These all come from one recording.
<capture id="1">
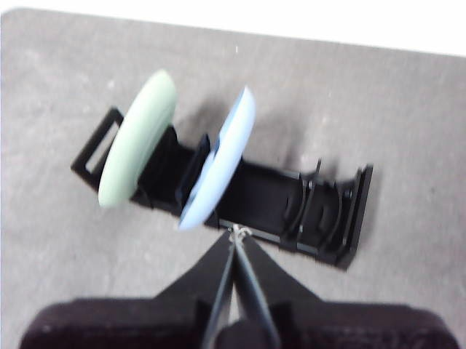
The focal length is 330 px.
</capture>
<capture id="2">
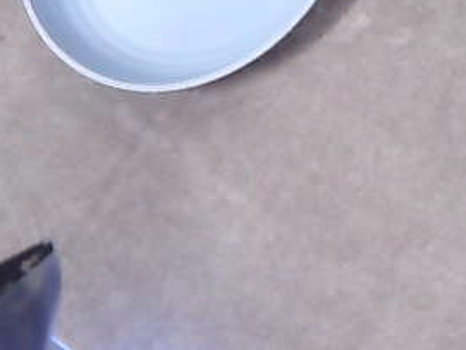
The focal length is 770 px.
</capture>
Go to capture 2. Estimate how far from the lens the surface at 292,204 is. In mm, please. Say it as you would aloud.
three hundred seventy-seven millimetres
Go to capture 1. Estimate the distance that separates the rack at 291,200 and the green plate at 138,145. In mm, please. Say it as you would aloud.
two hundred twenty-six millimetres
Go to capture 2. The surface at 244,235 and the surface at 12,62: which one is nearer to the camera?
the surface at 244,235
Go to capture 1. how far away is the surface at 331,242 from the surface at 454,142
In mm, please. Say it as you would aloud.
two hundred sixty millimetres
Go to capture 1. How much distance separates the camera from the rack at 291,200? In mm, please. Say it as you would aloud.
four hundred seventy-three millimetres
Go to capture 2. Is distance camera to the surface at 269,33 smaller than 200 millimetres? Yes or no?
no
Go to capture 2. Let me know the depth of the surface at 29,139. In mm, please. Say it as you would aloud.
four hundred forty-nine millimetres
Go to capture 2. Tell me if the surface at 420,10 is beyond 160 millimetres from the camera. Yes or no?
yes
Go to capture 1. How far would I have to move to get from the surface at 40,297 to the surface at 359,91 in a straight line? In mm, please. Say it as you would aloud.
five hundred eighty-eight millimetres
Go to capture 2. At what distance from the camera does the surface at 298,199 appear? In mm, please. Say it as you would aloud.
three hundred seventy-six millimetres
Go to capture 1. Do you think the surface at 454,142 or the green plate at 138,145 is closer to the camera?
the green plate at 138,145
